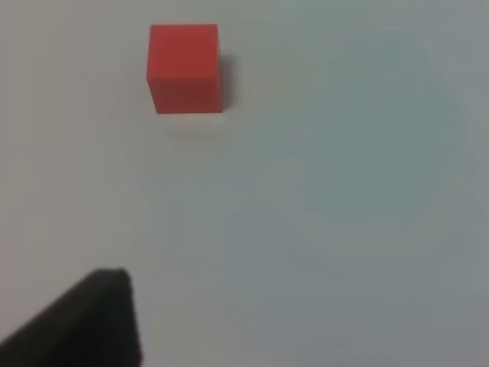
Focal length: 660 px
<question>Teleop here, how wide is the loose red cube so I can set the jaws, in metres? Reply in plain English.</question>
<answer>Looks like 0.042 m.</answer>
<question>Give me the depth of the loose red cube. [metres] Reply in plain English.</question>
<answer>0.387 m.</answer>
